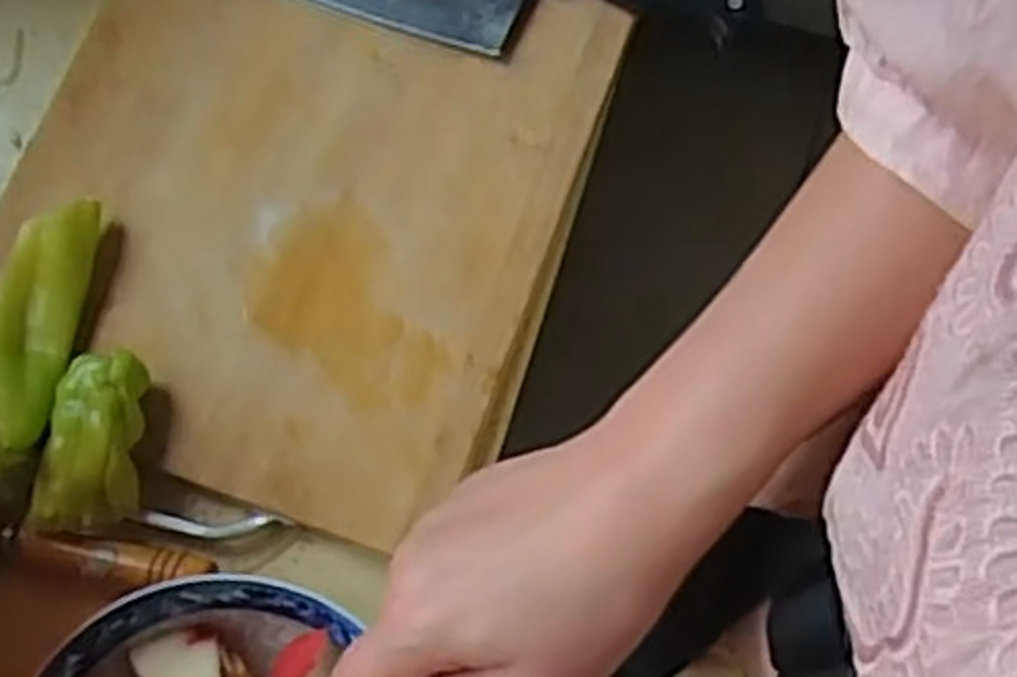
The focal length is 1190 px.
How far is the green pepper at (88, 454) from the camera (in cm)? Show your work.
Edge pixels: (115, 351), (78, 532)
Actual size ≈ 8.2 cm
Apparent size = sqrt((115 - 78)^2 + (532 - 351)^2) = 185 px
Distance = focal length * actual size / apparent size = 1190 * 8.2 / 185 = 52.7 cm
